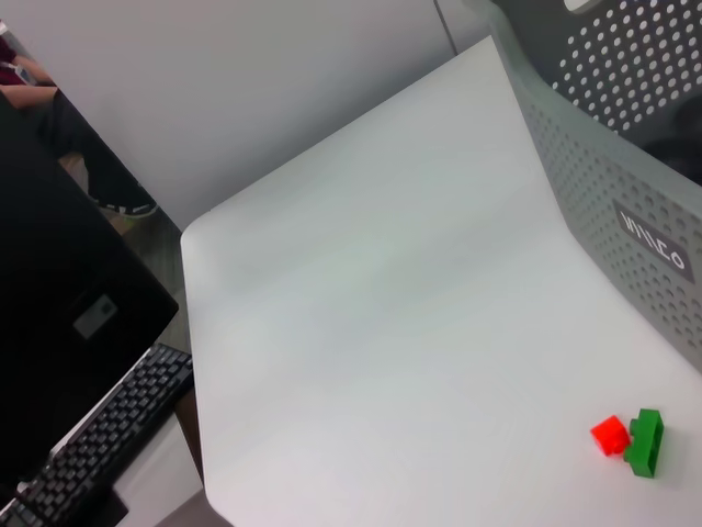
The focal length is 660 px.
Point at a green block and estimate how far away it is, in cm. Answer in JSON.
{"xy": [644, 428], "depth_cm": 34.0}
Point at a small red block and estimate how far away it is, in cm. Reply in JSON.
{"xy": [610, 434], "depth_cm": 34.6}
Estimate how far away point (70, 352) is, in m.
0.76
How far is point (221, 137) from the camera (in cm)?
76.7
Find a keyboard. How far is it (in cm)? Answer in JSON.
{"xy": [93, 458], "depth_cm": 83.6}
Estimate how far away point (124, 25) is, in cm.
67.5
